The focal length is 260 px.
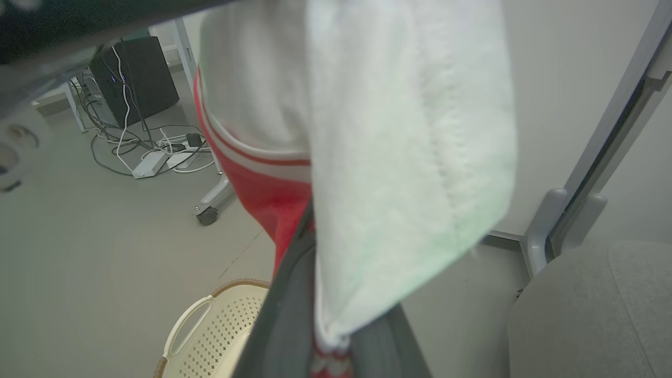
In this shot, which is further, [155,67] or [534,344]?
[155,67]

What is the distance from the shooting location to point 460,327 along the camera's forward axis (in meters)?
0.563

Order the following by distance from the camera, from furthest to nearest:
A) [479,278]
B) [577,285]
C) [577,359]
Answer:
[479,278]
[577,285]
[577,359]

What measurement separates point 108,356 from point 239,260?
344mm

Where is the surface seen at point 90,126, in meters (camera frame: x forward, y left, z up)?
(1.597, 1.583, 0.390)

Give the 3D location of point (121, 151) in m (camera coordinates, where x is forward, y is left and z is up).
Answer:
(1.304, 1.112, 0.182)

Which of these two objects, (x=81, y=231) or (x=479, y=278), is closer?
(x=479, y=278)

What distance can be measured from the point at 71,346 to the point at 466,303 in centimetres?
93.9

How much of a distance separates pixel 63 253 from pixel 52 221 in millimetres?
244

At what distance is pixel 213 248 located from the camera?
77.1 centimetres

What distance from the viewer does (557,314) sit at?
1.031 ft

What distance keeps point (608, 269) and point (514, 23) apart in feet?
1.339

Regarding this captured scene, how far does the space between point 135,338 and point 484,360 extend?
767 millimetres

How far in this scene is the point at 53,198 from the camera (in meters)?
1.018

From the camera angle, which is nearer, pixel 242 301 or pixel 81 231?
pixel 242 301

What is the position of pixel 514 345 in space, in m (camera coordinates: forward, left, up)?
(0.394, -0.289, -0.254)

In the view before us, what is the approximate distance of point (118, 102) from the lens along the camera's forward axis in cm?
143.5

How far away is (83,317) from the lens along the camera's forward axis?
0.609 meters

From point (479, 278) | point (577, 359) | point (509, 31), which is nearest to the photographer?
point (577, 359)

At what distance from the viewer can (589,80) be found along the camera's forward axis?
431 millimetres

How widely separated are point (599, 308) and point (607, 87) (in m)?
0.401

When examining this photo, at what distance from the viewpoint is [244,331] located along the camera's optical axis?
547mm

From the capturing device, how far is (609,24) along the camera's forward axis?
1.244ft
